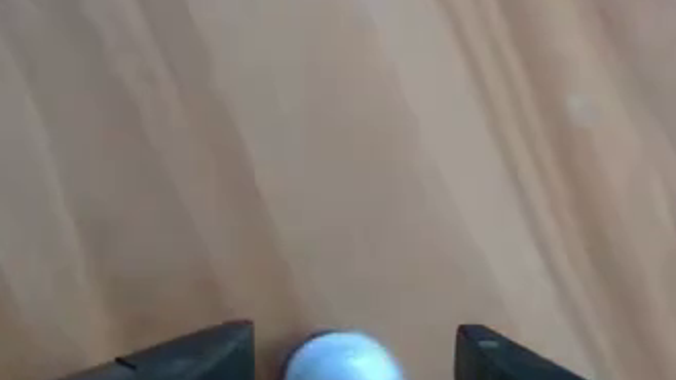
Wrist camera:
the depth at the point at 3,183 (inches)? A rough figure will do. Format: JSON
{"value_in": 5}
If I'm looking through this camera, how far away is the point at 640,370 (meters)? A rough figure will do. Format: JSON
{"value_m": 0.14}
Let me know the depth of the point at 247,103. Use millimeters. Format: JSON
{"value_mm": 139}
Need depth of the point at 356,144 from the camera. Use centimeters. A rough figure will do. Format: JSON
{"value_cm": 14}
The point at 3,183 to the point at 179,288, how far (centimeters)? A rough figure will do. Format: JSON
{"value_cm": 4}
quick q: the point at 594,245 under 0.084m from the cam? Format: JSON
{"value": false}
